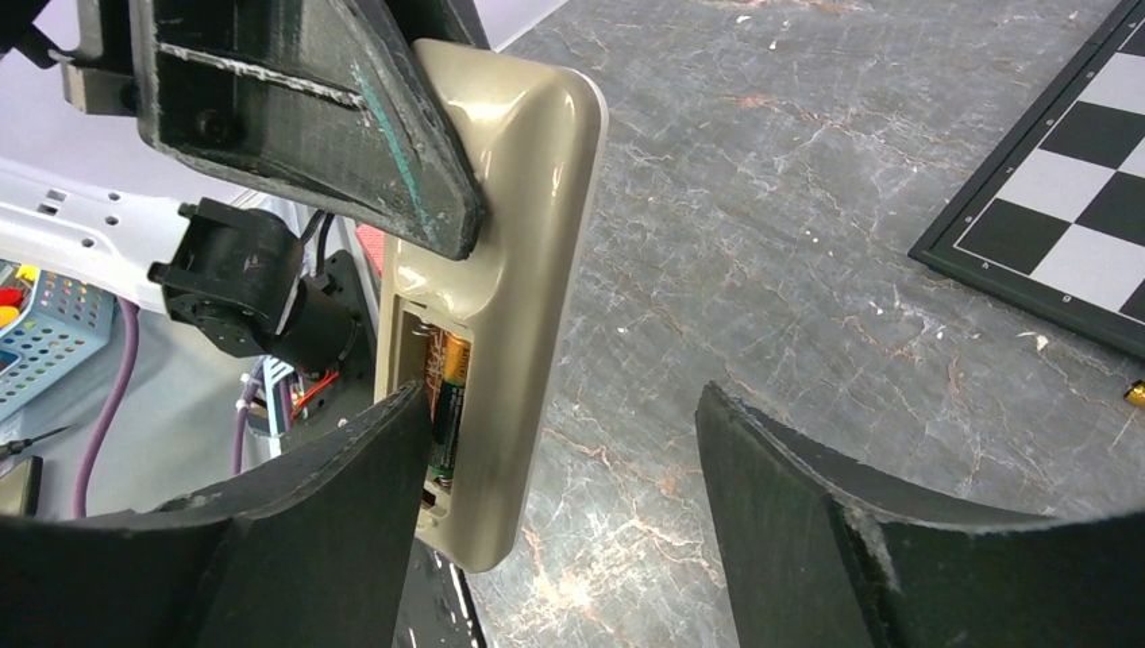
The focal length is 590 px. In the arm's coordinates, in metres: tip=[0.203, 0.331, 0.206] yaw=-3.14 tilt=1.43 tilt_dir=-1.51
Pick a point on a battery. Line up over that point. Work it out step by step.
Battery: pixel (455, 347)
Going straight down, the gripper lands at: (563, 391)
Offset right in the picture ≈ -0.015 m
Offset up in the picture ≈ 0.002 m
Picture right, in the arm's axes = (cos(yaw), sin(yaw)) = (cos(-3.14), sin(-3.14)) = (-1.000, -0.002)
Picture up, in the arm's axes = (-sin(yaw), cos(yaw)) = (0.002, -1.000)
Move = offset right × picture right + offset up × picture up = -0.015 × (-1.000, -0.002) + 0.002 × (0.002, -1.000) = (0.015, -0.002) m
New position = tip + move = (0.203, 0.331) + (0.015, -0.002) = (0.218, 0.329) m
Distance to move = √(0.015² + (-0.002)²) = 0.015 m
Already lined up (within 0.02 m)? 0.015 < 0.02, so yes
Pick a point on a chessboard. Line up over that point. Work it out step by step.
Chessboard: pixel (1036, 236)
Going straight down, the gripper lands at: (563, 391)
Offset right in the picture ≈ 0.178 m
Offset up in the picture ≈ 0.122 m
Picture right, in the arm's axes = (cos(yaw), sin(yaw)) = (cos(-3.14), sin(-3.14)) = (-1.000, -0.002)
Picture up, in the arm's axes = (-sin(yaw), cos(yaw)) = (0.002, -1.000)
Move = offset right × picture right + offset up × picture up = 0.178 × (-1.000, -0.002) + 0.122 × (0.002, -1.000) = (-0.178, -0.122) m
New position = tip + move = (0.203, 0.331) + (-0.178, -0.122) = (0.025, 0.209) m
Distance to move = √((-0.178)² + (-0.122)²) = 0.216 m
Already lined up (within 0.02 m)? 0.216 ≥ 0.02, so no
